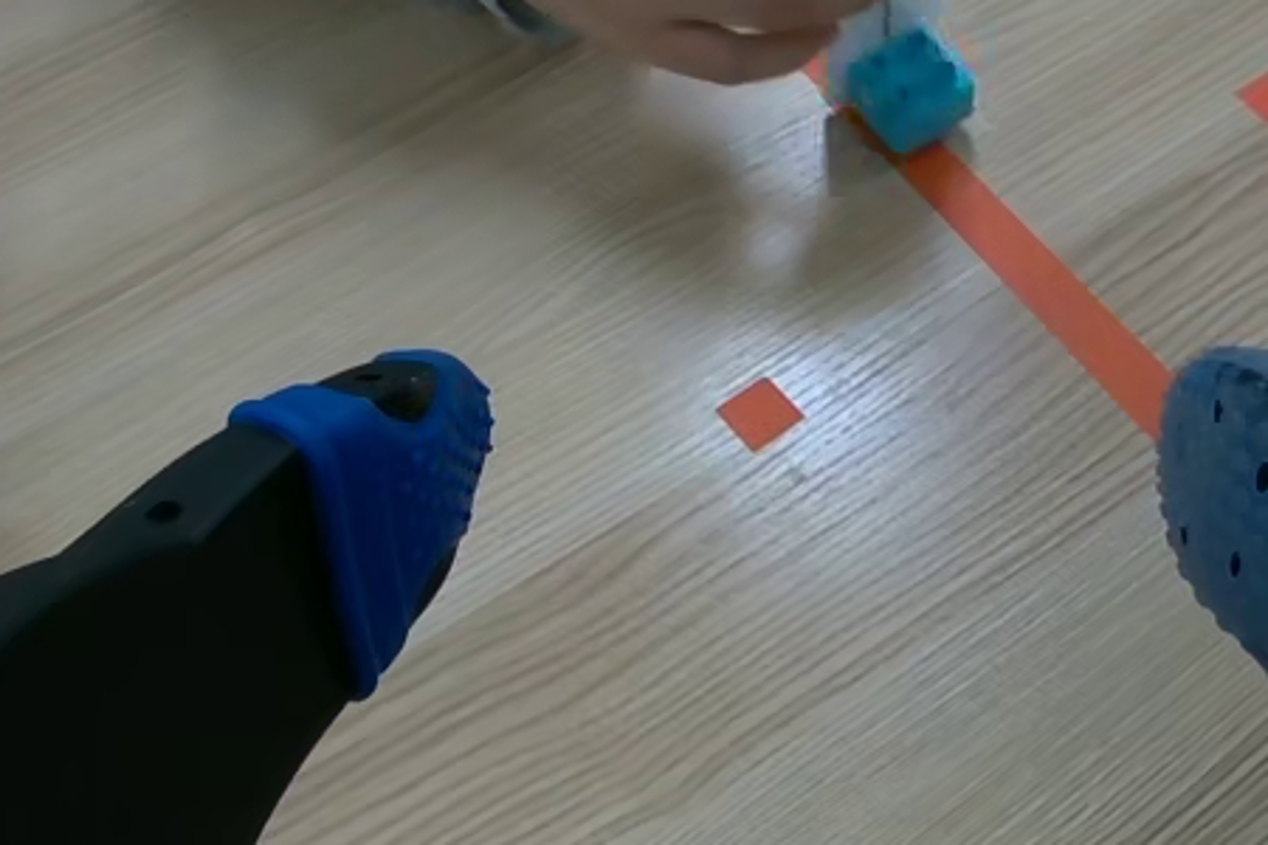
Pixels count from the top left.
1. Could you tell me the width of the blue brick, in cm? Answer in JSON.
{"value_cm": 3.6}
